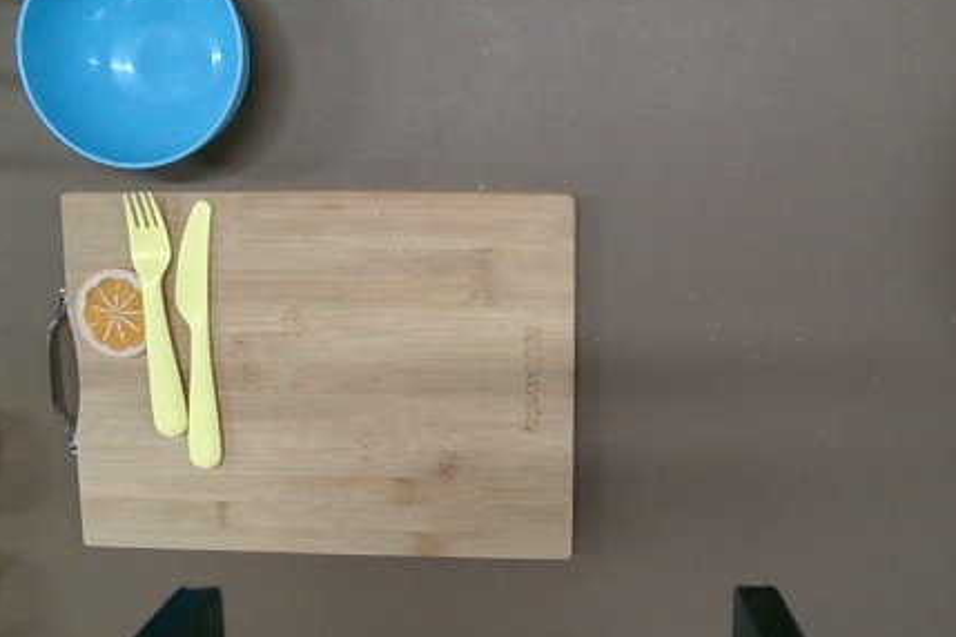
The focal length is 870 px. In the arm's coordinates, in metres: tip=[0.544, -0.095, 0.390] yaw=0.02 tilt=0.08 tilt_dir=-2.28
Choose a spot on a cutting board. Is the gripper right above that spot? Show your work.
Cutting board: at (391, 330)
Where the gripper would land: (553, 285)
Gap right in the image ≈ -0.105 m
Gap up in the image ≈ -0.028 m
Image right, in the arm's axes = (cos(yaw), sin(yaw)) = (cos(0.02), sin(0.02)) = (1.000, 0.020)
Image up, in the arm's axes = (-sin(yaw), cos(yaw)) = (-0.020, 1.000)
Move = gap right * image right + gap up * image up = -0.105 * (1.000, 0.020) + (-0.028) * (-0.020, 1.000) = (-0.104, -0.030) m
Goal = tip + move = (0.544, -0.095) + (-0.104, -0.030) = (0.440, -0.125) m
Length of the move = sqrt((-0.104)^2 + (-0.030)^2) = 0.108 m
Lined up (within 0.02 m)? 0.108 >= 0.02, so no
